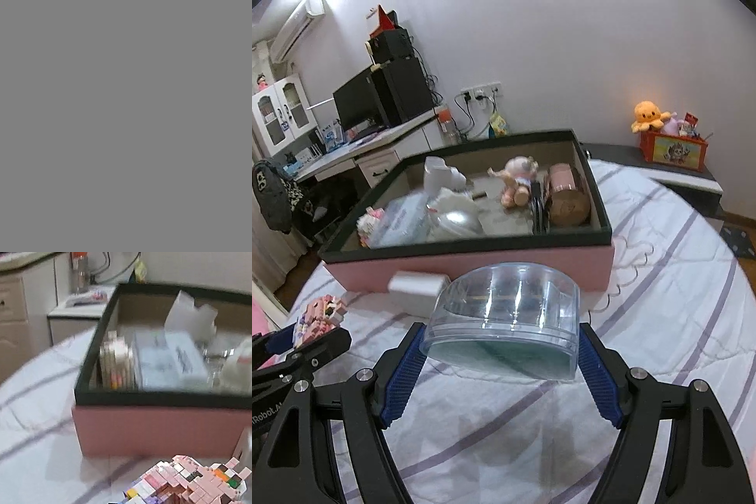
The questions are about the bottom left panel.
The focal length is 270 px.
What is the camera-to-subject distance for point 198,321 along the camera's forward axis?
0.27m

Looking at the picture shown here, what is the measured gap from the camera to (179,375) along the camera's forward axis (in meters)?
0.21

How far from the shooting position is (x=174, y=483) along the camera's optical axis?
0.330 ft

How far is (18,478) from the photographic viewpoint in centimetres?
17.2

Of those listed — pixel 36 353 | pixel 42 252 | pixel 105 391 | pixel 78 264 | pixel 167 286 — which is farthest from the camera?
pixel 78 264

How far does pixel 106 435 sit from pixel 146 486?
0.08 m

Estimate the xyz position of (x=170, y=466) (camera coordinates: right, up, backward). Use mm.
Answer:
(18, -37, -108)

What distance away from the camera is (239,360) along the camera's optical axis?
0.21 metres

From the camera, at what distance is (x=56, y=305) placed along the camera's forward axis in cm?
121.7

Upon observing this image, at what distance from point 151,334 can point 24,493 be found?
0.590ft

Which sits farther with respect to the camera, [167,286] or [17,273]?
[17,273]

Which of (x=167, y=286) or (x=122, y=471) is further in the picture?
(x=167, y=286)

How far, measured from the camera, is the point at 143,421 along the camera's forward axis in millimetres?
167

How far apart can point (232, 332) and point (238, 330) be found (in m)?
0.01

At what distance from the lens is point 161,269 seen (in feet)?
4.24

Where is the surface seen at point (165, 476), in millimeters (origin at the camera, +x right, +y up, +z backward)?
(16, -40, -104)

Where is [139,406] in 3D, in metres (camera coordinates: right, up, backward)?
(0.008, -0.017, -0.162)

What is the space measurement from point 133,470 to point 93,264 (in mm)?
1366

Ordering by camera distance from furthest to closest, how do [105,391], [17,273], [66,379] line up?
[17,273] > [66,379] > [105,391]

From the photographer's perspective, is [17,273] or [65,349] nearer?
[65,349]

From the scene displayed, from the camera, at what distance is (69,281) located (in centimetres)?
128.3

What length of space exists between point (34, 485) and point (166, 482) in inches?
4.23

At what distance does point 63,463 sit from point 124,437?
1.94 inches
